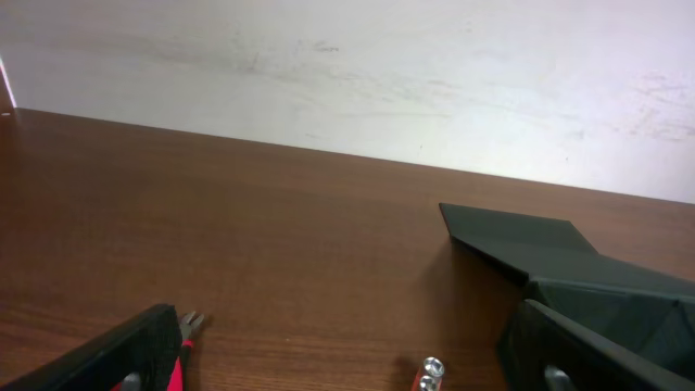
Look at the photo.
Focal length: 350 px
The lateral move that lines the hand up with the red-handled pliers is 123mm to the left.
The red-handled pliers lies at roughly 271mm from the camera.
